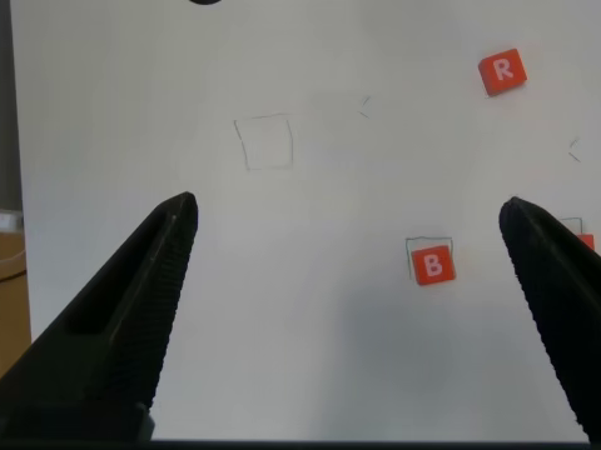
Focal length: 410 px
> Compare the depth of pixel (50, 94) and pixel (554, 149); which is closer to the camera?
pixel (554, 149)
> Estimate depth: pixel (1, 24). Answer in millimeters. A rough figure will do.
438
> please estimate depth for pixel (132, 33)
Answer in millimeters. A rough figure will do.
387
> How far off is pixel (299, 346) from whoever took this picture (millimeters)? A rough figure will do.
360
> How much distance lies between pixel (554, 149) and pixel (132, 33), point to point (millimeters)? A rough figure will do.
400
